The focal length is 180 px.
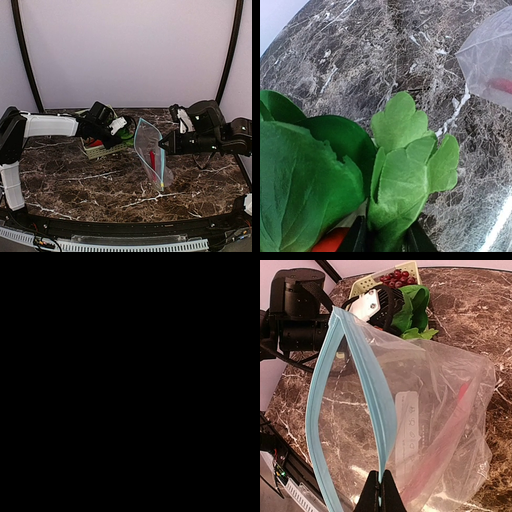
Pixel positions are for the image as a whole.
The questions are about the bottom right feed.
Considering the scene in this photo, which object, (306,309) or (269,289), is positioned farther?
(269,289)

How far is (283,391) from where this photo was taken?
597mm

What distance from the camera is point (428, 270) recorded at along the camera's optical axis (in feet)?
1.632

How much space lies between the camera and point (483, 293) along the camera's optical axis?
0.381m

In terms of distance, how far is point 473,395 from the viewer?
0.272 meters

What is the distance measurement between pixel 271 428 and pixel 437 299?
0.683m

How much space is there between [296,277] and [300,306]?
3.8 centimetres

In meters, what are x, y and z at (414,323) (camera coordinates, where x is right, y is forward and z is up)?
(0.052, 0.316, 0.114)

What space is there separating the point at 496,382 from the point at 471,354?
74 millimetres

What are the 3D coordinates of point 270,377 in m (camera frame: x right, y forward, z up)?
(-0.483, 0.649, 0.037)

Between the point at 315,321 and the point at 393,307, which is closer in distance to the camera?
the point at 393,307

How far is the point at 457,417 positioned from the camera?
0.829ft

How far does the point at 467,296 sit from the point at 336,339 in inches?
16.85

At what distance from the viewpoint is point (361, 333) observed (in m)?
0.101

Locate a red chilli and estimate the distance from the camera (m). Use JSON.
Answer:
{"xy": [447, 438], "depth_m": 0.242}

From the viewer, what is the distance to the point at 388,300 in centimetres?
20.1

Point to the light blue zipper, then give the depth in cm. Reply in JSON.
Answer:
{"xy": [368, 391], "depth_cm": 8.6}

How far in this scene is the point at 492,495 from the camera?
0.232m

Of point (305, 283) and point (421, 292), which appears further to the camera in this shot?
point (421, 292)
